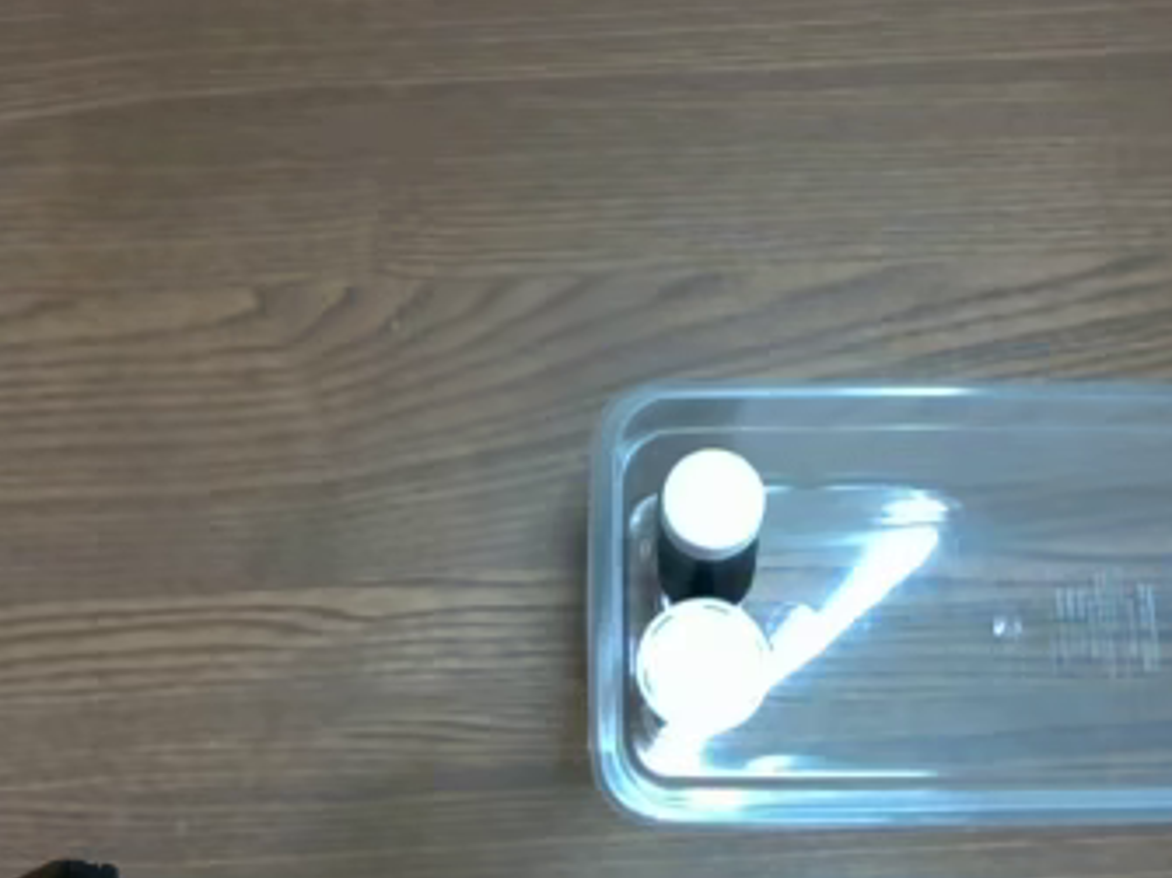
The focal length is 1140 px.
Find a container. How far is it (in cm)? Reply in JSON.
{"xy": [1135, 599], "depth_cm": 44.5}
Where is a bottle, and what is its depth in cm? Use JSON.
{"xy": [715, 491], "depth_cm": 32.4}
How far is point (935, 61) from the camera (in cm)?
49.1
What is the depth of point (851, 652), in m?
0.435
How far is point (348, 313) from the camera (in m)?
0.453
